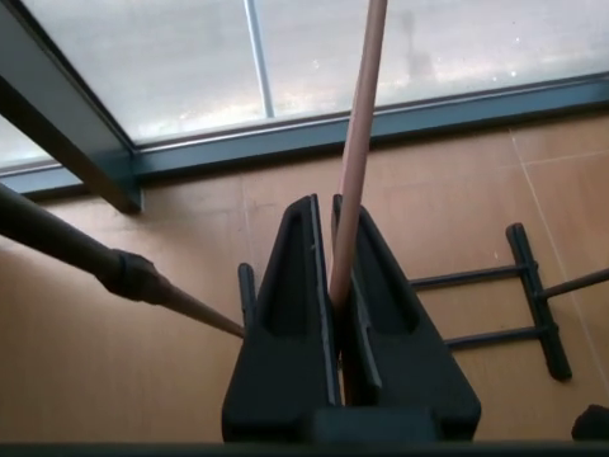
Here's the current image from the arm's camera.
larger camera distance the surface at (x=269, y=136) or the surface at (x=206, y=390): the surface at (x=269, y=136)
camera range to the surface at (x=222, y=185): 1.233 metres
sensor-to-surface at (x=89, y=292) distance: 1.136 metres
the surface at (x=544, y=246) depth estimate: 1.146 metres
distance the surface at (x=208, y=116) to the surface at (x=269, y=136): 0.183 metres
